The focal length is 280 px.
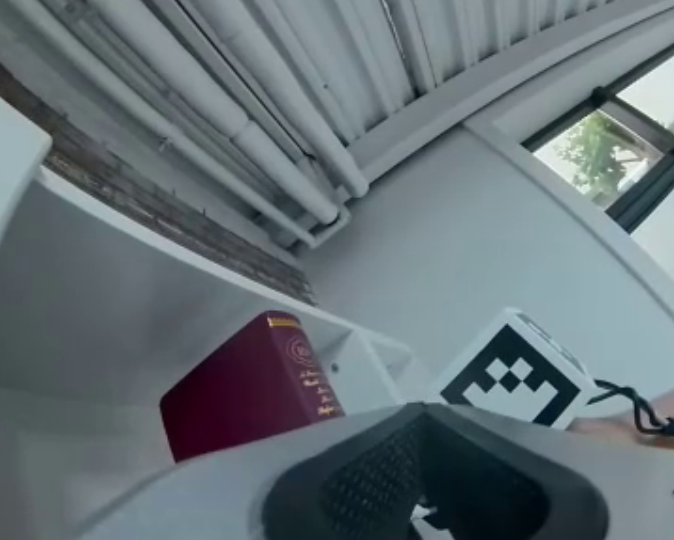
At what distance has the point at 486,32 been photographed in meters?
1.068

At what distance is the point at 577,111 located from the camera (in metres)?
1.213

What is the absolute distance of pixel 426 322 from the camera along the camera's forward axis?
1006mm

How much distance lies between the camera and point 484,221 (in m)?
1.017

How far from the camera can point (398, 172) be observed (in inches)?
52.37

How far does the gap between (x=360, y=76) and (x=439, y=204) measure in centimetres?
67.7

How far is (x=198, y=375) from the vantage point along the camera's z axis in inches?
10.39

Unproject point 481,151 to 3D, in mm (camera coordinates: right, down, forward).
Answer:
(638, -559, 1135)

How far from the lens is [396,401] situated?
1.194 feet

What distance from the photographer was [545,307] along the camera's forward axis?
79.5 cm

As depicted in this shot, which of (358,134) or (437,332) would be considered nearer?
(437,332)

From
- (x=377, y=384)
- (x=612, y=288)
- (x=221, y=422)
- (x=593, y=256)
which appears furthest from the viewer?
(x=593, y=256)

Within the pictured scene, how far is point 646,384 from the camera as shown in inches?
20.74

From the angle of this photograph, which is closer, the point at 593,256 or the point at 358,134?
the point at 593,256

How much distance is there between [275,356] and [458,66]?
1.627m

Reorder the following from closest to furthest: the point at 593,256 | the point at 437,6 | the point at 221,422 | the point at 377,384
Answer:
1. the point at 221,422
2. the point at 377,384
3. the point at 593,256
4. the point at 437,6

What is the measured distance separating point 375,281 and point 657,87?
95.31 inches

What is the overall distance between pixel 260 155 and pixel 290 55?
0.505 m

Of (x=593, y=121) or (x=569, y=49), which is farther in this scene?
(x=593, y=121)

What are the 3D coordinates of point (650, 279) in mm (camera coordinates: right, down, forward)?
(1044, 42, 595)

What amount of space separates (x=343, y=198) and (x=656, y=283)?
1.347 m

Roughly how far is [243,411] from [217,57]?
3.725 ft

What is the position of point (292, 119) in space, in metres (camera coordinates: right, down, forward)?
(-0.140, -0.417, 0.768)
